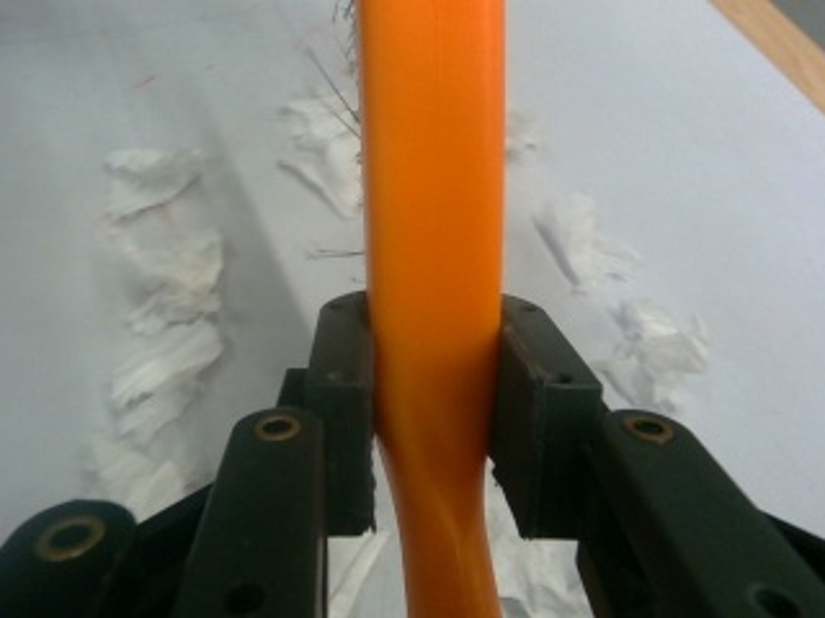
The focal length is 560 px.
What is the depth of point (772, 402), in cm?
23.9
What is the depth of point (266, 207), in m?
0.244
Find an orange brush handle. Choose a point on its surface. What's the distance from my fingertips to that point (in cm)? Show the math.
Where the fingertips would meet: pixel (421, 351), depth: about 11.2 cm
Orange brush handle: pixel (429, 39), depth: about 7.9 cm
Ahead = object depth - fingertip depth = 7.9 - 11.2 = -3.3 cm
Right of the fingertips: about -0.2 cm
Down from the fingertips: about -4.6 cm
Straight-line distance = sqrt(ahead^2 + right^2 + down^2) = sqrt((-3.3)^2 + (-0.2)^2 + (-4.6)^2) = 5.7 cm
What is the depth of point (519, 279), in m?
0.246
